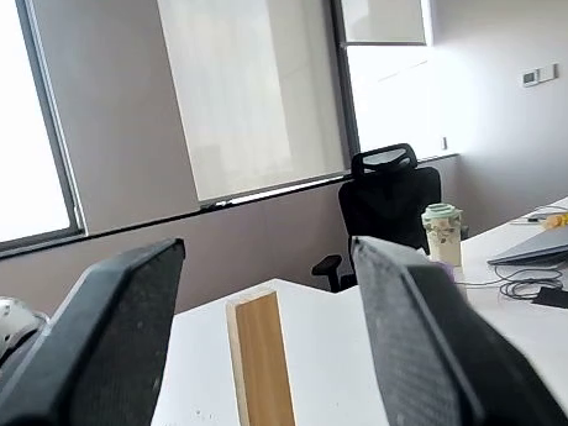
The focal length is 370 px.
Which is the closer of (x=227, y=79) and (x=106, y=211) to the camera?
(x=106, y=211)

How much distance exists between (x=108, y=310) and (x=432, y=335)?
0.183 feet

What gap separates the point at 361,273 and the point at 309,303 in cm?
78.3

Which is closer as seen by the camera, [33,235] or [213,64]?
[33,235]

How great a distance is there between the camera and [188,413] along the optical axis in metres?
0.525

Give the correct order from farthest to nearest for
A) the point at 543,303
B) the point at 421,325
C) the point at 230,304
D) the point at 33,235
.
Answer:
the point at 33,235 > the point at 543,303 > the point at 230,304 > the point at 421,325

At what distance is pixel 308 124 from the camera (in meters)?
2.094

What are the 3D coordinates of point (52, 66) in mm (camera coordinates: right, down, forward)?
(-841, -534, 1375)

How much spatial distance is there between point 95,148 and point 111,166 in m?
0.083

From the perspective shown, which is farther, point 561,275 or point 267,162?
point 267,162

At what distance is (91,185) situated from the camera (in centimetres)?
142.8

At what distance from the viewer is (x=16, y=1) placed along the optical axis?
1.362m

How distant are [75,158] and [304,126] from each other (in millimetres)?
1148

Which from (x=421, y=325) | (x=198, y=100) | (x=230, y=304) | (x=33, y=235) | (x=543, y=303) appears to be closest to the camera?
(x=421, y=325)

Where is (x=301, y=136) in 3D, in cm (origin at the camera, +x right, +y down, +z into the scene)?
(9.7, -41.8, 206.8)

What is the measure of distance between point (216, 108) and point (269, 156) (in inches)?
14.02

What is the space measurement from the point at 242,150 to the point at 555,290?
145.3 cm

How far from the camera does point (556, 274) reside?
2.518ft

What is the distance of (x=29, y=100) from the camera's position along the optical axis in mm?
1388

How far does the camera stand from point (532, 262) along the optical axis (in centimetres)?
85.6

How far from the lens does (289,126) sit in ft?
6.659

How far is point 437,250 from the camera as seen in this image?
93.6 cm

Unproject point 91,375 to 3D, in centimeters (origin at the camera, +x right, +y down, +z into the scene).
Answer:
(-3.1, 2.6, 5.9)
